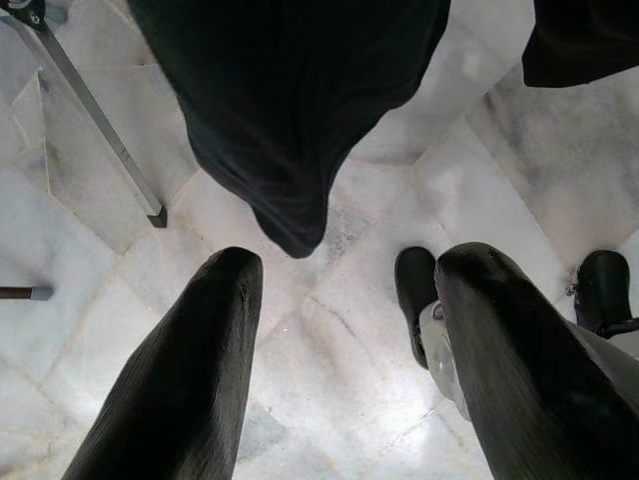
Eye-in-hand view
| the point at x=540, y=200 depth from viewpoint | 63.1 cm. |
| range to the point at x=373, y=296 | 65.8 cm. |
| d(the point at x=83, y=34, the point at x=479, y=205) | 70.7 cm. |
| the point at x=567, y=196 depth from viewpoint | 62.8 cm. |
| the point at x=479, y=205 observed depth | 63.9 cm. |
| the point at x=333, y=311 z-depth | 66.4 cm. |
| the point at x=266, y=336 → the point at x=567, y=196 length | 53.1 cm. |
| depth at the point at x=266, y=336 | 67.6 cm. |
